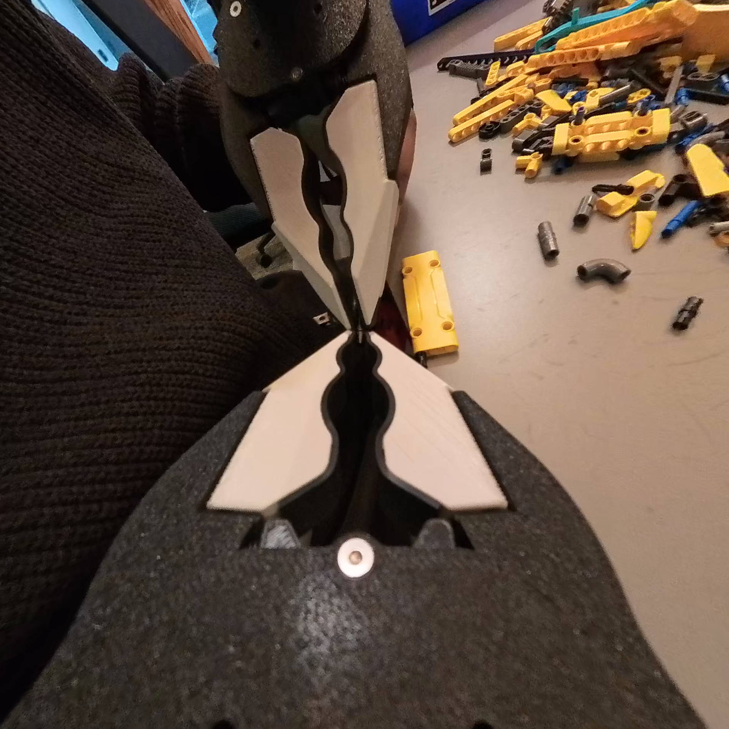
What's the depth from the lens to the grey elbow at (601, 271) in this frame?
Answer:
15.4 centimeters
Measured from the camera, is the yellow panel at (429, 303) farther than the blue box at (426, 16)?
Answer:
no
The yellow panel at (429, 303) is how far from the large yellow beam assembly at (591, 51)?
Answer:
23.4 centimeters
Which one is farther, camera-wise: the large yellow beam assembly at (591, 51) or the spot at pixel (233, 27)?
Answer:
the large yellow beam assembly at (591, 51)
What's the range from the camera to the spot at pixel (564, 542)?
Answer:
5.8 centimeters
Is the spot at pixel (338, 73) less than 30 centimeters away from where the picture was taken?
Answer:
yes
